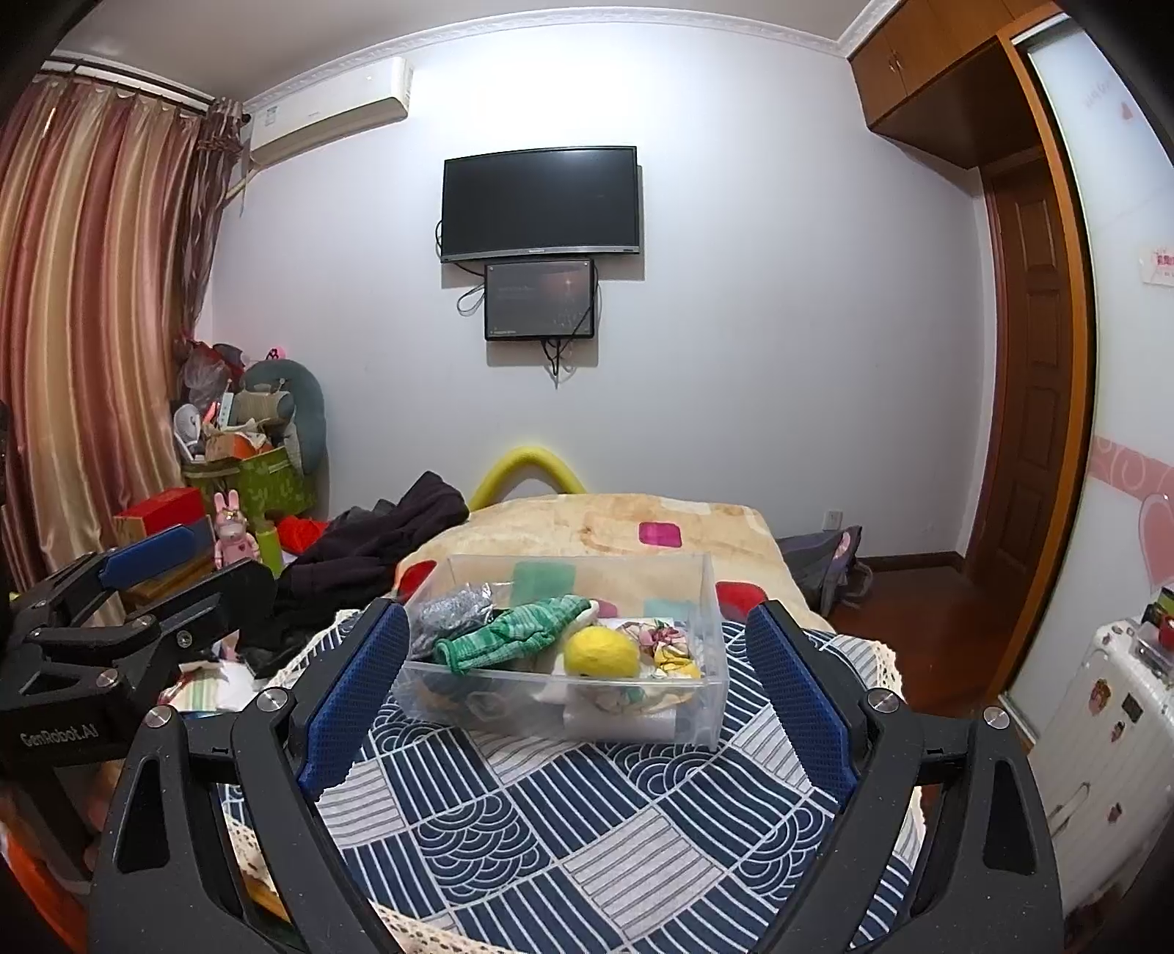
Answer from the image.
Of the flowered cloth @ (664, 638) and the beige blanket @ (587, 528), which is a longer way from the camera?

Farther: the beige blanket

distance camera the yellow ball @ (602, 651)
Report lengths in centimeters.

It's 27.0cm away.

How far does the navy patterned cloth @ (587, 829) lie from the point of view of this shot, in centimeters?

22.6cm or so.

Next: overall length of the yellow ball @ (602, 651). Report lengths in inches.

I make the yellow ball @ (602, 651) about 1.9in.

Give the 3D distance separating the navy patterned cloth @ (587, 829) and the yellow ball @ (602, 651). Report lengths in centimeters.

The distance is about 12.1cm.

